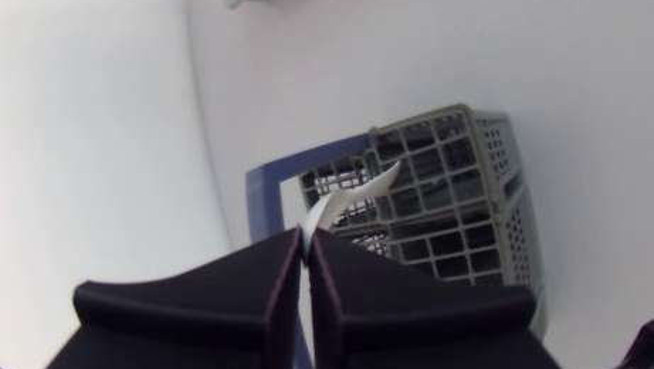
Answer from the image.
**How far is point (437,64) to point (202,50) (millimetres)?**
Roughly 509 millimetres.

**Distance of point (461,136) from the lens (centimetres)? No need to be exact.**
That's 16 centimetres.

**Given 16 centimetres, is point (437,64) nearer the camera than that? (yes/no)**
no

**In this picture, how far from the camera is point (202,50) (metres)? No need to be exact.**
0.59 metres, roughly.

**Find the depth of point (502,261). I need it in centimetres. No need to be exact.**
About 15 centimetres.

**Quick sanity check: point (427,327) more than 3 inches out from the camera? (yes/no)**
no

